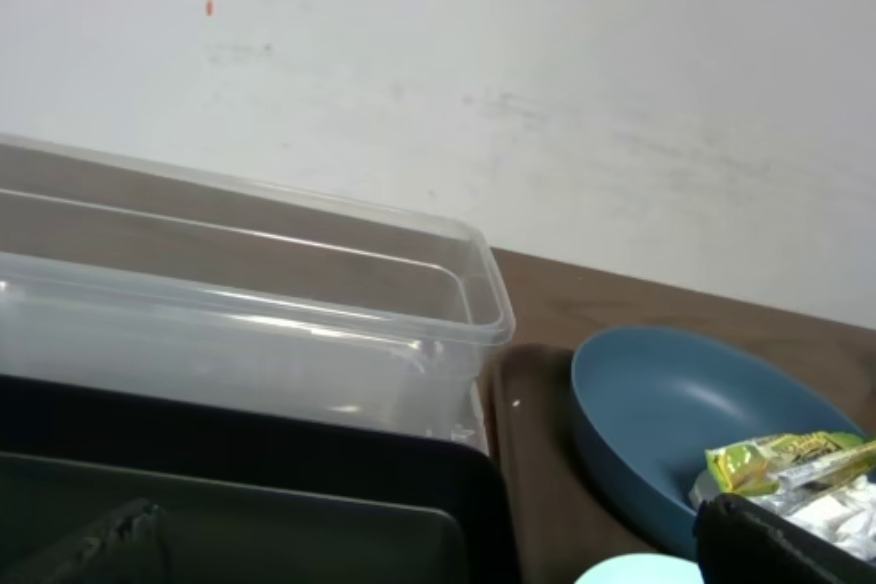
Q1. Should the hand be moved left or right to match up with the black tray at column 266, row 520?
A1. Left

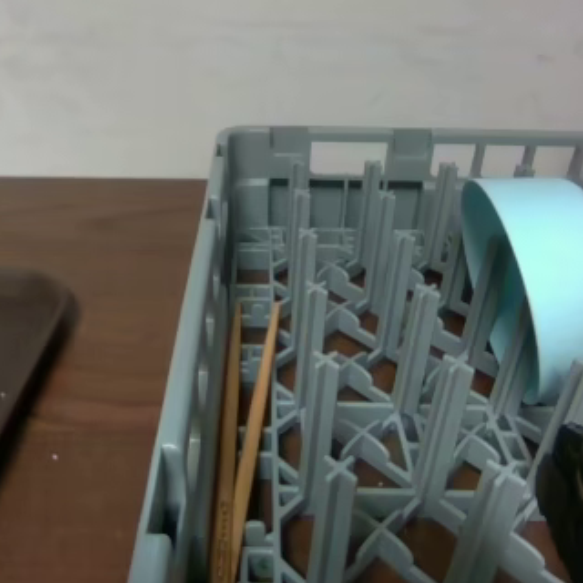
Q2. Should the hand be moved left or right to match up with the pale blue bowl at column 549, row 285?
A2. Right

